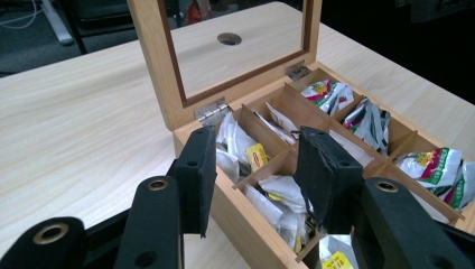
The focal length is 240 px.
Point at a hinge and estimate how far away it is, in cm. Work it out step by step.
Location: (210, 114)
Edge pixels: (208, 104), (216, 122)
Span in pixels = √((216 − 208)² + (122 − 104)²) = 20 px
Physical span ≈ 2.1 cm
Distance = focal length × physical span / span in pixels = 240 × 2.1 / 20 = 25.2 cm
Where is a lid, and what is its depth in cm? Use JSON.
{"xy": [213, 58], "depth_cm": 24.5}
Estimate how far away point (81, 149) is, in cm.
28.9
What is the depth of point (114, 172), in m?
0.276
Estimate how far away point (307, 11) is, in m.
0.291
